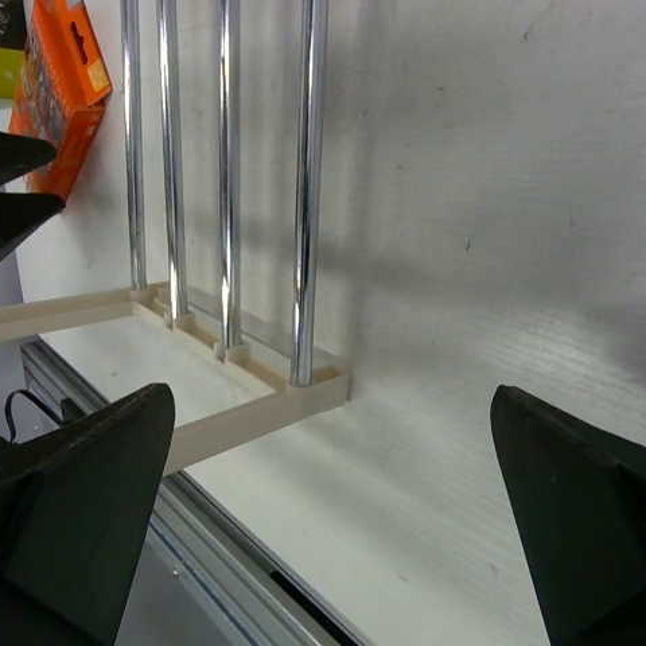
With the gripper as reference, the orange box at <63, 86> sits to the left.
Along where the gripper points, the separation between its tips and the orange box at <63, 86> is 306 millimeters.
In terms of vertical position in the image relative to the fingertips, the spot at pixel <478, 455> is further down.
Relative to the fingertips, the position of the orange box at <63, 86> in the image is higher.
